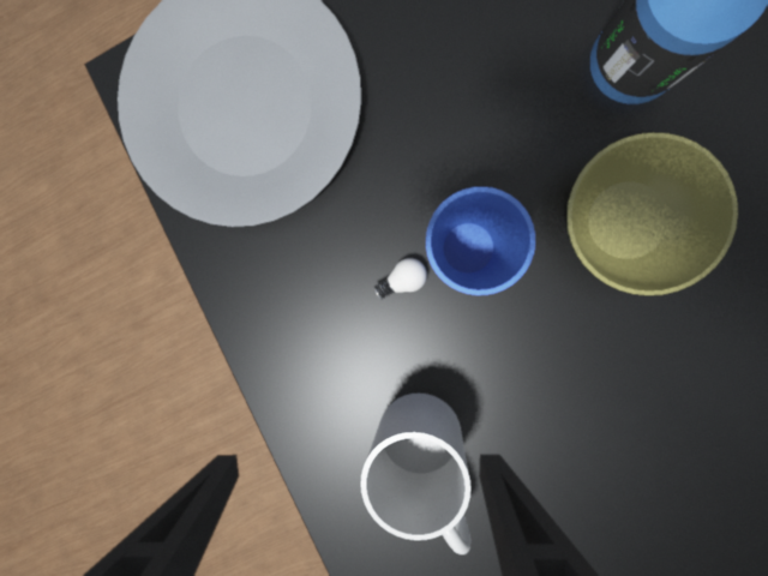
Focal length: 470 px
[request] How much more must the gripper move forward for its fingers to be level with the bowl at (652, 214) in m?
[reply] Approximately 0.288 meters.
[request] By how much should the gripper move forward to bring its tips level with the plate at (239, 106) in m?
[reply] 0.334 meters more.
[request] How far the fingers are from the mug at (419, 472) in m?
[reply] It measures 0.318 meters.
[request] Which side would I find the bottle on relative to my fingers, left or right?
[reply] Easy: right.
